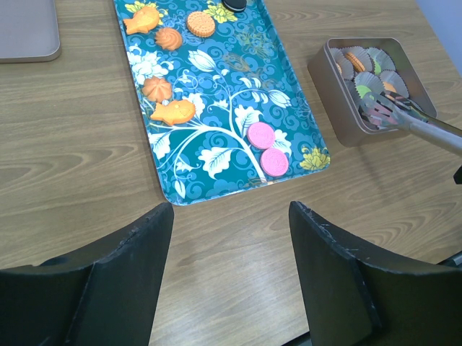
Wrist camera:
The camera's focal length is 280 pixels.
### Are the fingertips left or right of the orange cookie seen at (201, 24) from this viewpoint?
right

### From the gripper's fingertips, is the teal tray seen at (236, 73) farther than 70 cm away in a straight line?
no

